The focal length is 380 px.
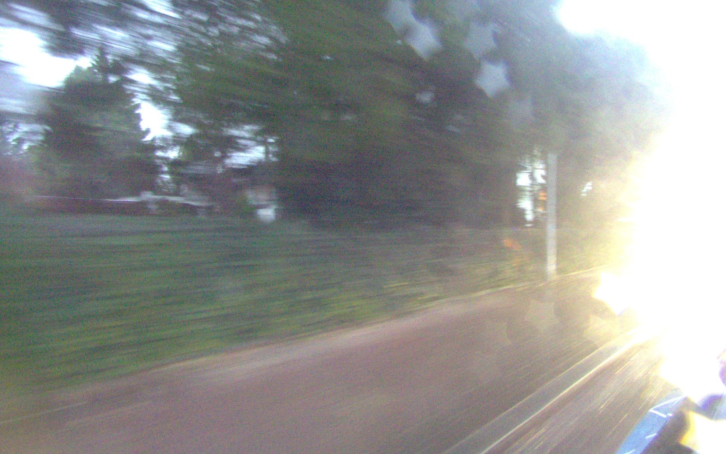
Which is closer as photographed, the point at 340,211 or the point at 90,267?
the point at 90,267

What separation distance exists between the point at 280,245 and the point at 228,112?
156 cm

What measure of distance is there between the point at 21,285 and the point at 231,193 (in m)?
4.40

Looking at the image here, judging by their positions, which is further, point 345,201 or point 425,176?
point 425,176

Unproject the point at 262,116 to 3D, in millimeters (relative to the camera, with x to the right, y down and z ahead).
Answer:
(-856, -897, 3175)

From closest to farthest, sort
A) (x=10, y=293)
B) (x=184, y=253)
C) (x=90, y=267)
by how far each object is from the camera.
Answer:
(x=10, y=293) → (x=90, y=267) → (x=184, y=253)

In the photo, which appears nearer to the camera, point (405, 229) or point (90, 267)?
point (90, 267)

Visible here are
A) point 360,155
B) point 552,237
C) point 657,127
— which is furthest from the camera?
point 657,127

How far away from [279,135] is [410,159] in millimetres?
2322

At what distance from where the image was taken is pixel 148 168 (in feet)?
29.9

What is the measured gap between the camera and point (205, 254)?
11.8ft

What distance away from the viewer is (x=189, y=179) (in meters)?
8.92

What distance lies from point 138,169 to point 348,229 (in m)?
6.48

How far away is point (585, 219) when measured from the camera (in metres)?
10.6

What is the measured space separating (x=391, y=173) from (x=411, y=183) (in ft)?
1.27

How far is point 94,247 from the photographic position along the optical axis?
9.84 feet

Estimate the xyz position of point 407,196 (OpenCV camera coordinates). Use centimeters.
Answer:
(64, -41, 537)

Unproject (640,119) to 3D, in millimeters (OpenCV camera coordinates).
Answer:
(6681, -2503, 9174)

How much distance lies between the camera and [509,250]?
778cm

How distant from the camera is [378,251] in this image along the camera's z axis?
5.26m

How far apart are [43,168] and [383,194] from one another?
280 inches

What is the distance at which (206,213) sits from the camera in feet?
12.2

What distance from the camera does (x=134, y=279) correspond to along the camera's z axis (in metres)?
3.12
